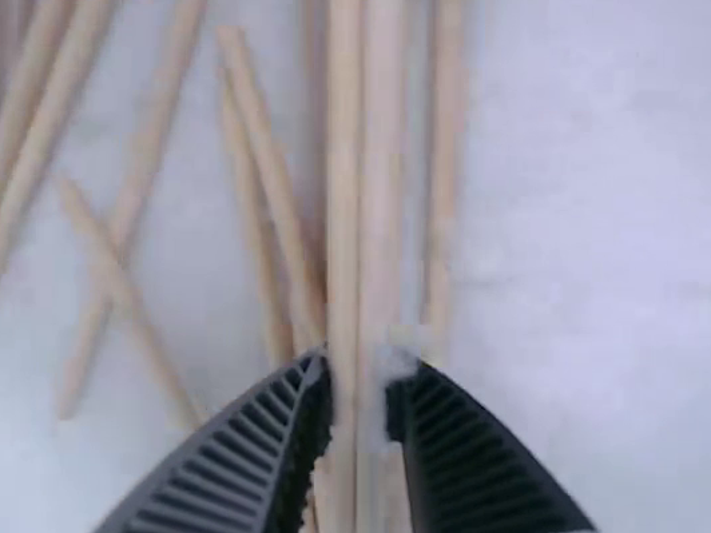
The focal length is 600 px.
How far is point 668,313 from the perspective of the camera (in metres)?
0.136

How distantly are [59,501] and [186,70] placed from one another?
0.144 metres

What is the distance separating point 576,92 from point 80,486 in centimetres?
18.2

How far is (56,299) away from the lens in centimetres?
16.9

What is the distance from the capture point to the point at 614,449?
0.496 ft

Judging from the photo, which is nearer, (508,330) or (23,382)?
(508,330)

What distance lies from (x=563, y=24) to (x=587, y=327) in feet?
0.223

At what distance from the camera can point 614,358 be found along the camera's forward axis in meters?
0.143

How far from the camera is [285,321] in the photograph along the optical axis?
157mm

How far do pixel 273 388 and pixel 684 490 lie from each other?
0.111 metres

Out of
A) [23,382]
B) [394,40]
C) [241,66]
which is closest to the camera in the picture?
[394,40]

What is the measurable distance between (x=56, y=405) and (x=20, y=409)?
13 millimetres

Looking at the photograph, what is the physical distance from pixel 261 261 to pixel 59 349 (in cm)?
6.9

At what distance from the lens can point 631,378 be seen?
0.144 metres

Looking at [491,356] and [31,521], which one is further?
[31,521]

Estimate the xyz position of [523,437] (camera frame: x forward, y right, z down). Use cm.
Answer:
(15.5, 4.3, 4.4)

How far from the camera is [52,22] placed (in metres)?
0.140

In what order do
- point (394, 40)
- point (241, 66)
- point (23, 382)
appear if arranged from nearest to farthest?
point (394, 40), point (241, 66), point (23, 382)

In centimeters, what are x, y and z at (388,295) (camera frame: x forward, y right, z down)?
(12.1, 0.7, 0.6)

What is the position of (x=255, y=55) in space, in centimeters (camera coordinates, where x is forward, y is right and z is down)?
(13.4, -2.2, -4.7)

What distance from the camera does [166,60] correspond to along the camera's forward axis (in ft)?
0.456

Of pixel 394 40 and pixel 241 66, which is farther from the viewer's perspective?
pixel 241 66

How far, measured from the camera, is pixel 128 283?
16.3 cm
